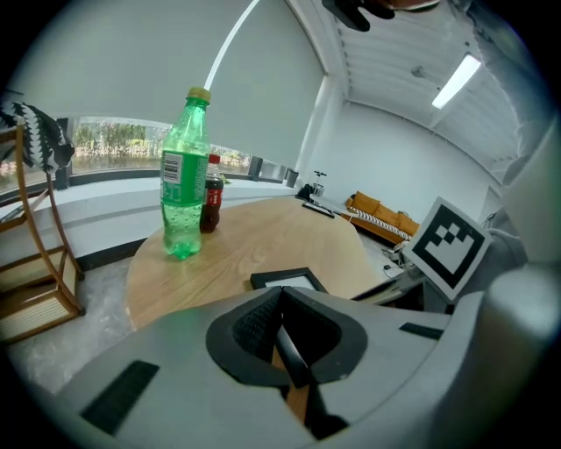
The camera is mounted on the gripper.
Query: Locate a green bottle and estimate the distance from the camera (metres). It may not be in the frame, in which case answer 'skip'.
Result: 184,175, 0.13 meters
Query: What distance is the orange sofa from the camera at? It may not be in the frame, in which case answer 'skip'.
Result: 2.52 meters
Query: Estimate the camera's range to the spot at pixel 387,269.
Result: 1.42 meters
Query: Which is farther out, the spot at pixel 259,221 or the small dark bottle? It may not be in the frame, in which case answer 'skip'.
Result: the spot at pixel 259,221
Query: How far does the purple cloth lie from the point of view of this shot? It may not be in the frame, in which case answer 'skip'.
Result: skip
